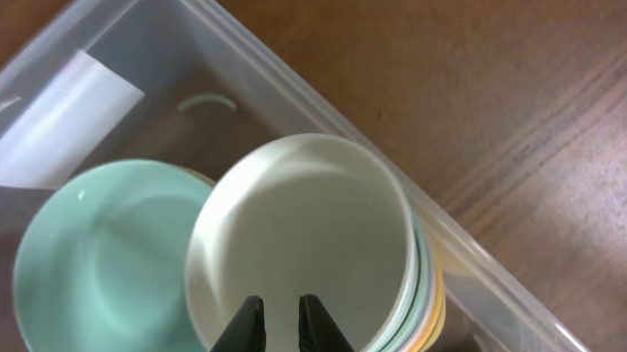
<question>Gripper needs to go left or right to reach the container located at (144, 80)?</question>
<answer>left</answer>
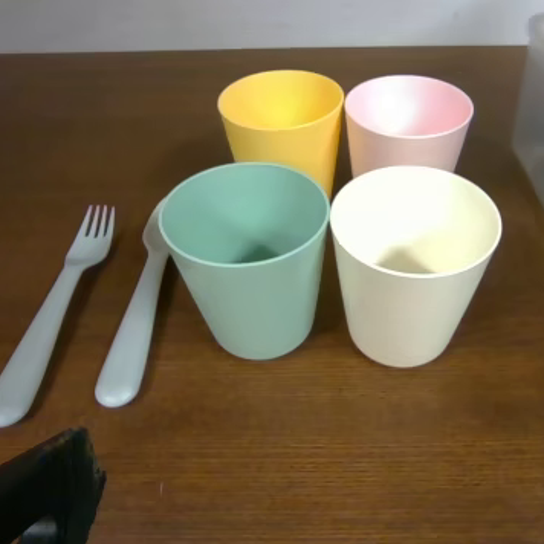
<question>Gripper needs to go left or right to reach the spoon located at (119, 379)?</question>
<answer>left</answer>
